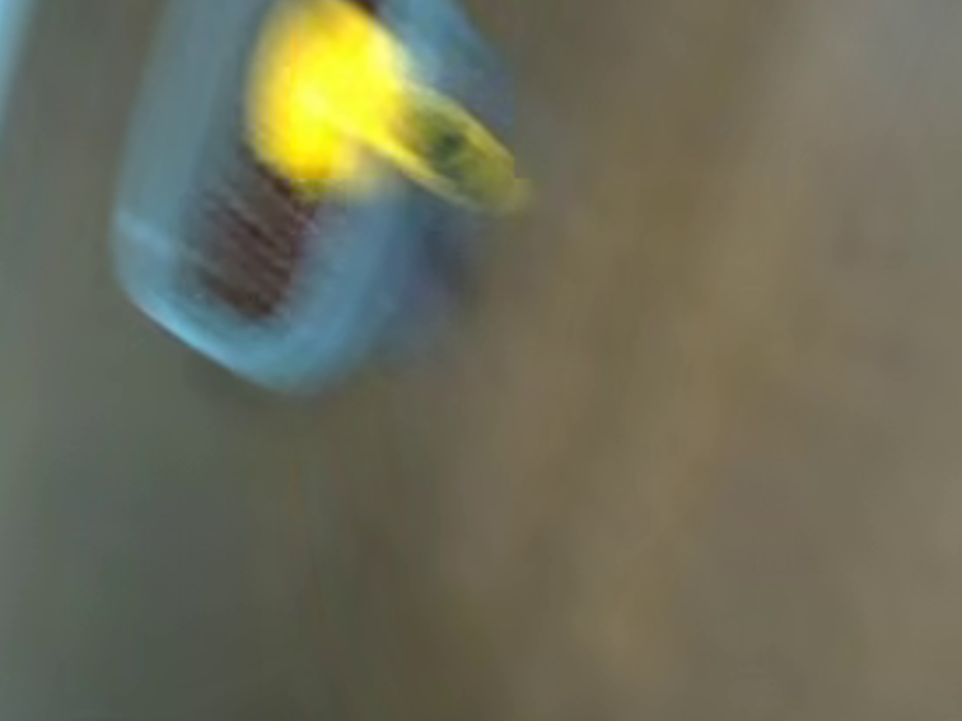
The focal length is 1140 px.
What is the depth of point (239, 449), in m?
0.528
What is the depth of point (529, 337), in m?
0.434
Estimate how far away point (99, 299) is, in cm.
60.9
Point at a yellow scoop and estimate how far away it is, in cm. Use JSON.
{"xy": [355, 127], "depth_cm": 42.7}
